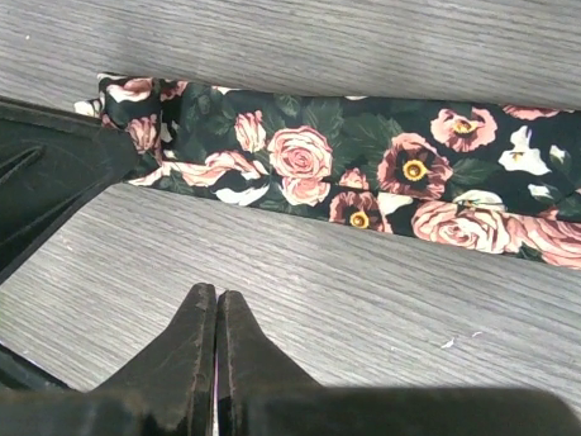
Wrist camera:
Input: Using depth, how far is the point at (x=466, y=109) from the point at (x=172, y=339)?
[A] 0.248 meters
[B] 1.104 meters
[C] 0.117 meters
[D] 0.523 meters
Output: C
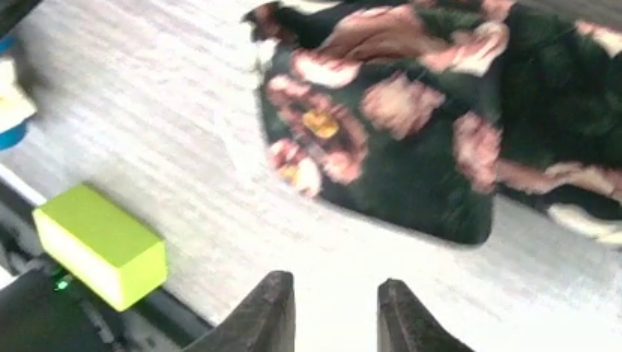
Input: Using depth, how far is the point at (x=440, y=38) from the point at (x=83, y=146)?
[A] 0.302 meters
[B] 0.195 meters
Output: B
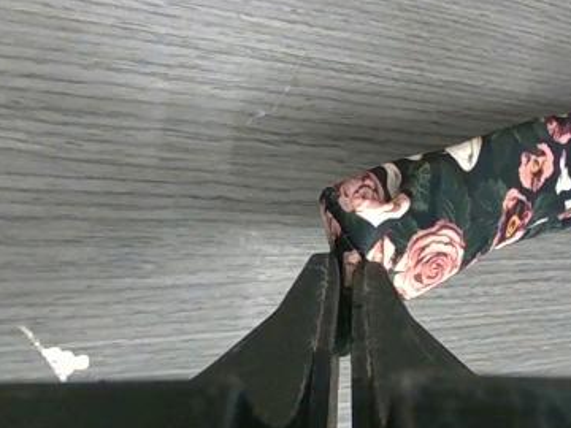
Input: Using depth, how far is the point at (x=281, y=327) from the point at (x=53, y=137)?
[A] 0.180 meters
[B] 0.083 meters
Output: B
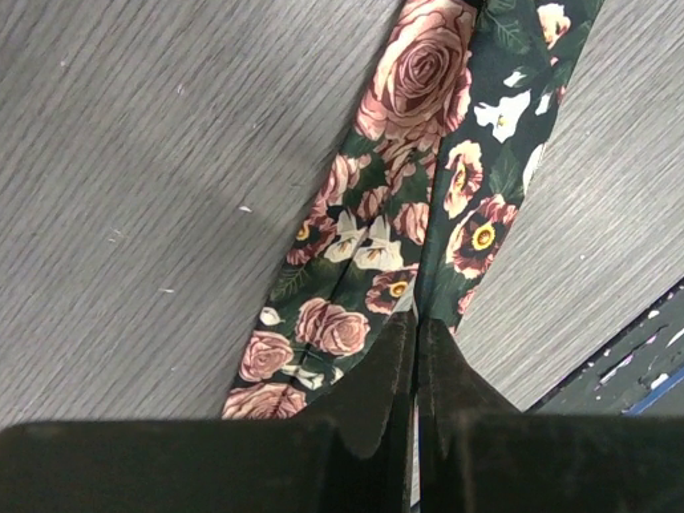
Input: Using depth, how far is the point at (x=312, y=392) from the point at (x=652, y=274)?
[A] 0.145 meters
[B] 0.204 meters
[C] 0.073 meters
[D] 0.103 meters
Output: A
